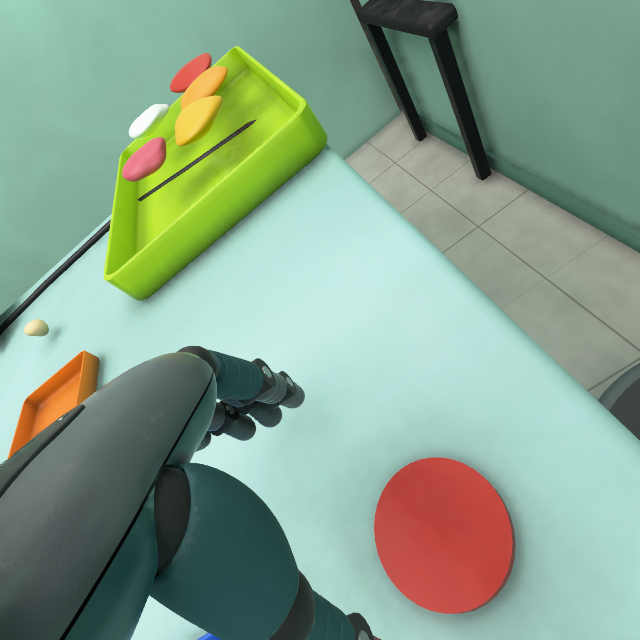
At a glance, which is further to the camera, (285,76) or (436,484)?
(285,76)

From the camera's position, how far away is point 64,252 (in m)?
1.805

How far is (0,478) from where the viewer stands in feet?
0.251

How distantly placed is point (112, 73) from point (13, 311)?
1.014 meters

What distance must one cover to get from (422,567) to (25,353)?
2.698 feet

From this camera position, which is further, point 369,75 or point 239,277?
point 369,75

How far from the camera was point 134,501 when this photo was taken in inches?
3.07

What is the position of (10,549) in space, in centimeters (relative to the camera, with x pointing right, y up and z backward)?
(-4.8, -3.6, -6.2)

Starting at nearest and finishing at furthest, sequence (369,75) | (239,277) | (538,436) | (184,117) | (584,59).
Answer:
(538,436) < (239,277) < (184,117) < (584,59) < (369,75)

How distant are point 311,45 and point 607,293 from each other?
142.2 cm

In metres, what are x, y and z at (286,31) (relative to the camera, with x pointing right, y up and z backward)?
(-0.130, 1.120, -1.544)

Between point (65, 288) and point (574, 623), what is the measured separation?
940mm

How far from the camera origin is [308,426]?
12.23 inches

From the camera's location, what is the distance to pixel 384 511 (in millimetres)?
238

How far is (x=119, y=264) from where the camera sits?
2.006 ft

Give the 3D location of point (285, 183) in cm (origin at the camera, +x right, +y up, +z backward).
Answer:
(-4.7, 18.6, -54.3)

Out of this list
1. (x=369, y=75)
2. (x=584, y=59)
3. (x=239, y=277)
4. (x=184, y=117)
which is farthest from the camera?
(x=369, y=75)

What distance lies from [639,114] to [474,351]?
2.548 ft

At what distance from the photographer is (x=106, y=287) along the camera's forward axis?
27.75 inches

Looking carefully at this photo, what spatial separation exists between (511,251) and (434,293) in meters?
0.995

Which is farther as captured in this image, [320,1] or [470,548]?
[320,1]

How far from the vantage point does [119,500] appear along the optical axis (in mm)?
76

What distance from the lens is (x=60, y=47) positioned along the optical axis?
1.369 m
